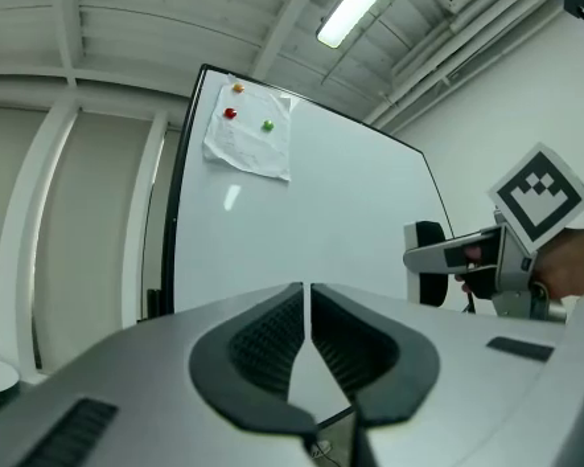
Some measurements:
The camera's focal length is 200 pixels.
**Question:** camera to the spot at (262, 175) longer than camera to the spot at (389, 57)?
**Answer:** No

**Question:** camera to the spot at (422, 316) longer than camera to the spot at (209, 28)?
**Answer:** No

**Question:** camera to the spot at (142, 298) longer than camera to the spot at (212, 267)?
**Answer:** Yes

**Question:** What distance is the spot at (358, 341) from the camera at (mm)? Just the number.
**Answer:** 79

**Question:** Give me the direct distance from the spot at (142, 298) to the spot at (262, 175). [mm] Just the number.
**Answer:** 1477

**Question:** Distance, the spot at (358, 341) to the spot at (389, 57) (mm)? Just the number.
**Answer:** 2258

